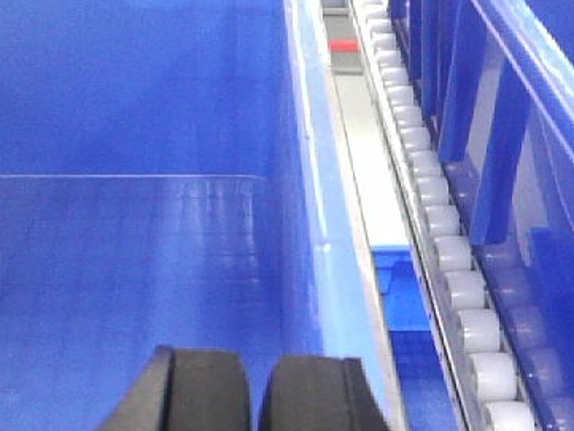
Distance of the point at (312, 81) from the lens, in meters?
0.367 m.
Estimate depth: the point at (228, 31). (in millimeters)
The depth is 496 mm.
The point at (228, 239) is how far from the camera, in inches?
Its depth is about 20.0 in.
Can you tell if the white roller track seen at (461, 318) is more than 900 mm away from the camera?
No
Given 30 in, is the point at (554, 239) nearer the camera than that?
Yes
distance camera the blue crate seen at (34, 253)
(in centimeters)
I'd say 49.1 cm.
